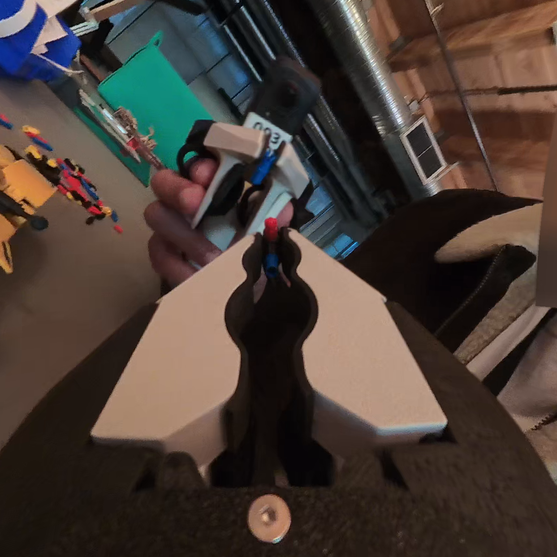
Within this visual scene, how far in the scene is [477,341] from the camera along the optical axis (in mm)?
279

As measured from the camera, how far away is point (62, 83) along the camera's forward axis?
30.96 inches

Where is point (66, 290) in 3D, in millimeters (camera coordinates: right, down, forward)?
(-145, 8, 247)

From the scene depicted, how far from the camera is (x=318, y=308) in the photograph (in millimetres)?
94

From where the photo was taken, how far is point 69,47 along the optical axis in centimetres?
55.3

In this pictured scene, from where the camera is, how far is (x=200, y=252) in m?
0.230

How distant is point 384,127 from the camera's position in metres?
3.988

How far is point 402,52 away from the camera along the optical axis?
12.541 feet

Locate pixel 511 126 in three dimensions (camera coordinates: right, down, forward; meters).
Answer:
(2.345, -1.533, 3.580)

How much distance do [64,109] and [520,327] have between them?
0.740 metres

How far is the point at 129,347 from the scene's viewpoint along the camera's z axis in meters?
0.082

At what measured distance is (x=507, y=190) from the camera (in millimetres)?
3929

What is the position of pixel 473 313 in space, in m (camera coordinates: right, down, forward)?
(0.156, 0.028, 0.288)
